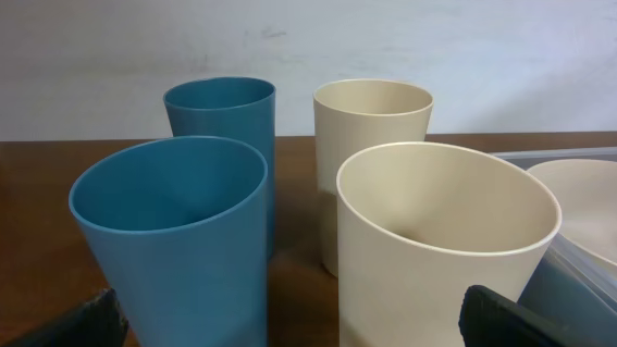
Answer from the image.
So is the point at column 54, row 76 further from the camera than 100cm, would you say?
no
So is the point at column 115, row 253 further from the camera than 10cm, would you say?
yes
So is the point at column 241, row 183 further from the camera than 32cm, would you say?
no
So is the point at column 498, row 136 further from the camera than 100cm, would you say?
no
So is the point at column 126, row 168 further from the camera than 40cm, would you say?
no
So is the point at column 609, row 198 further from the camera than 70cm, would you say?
no
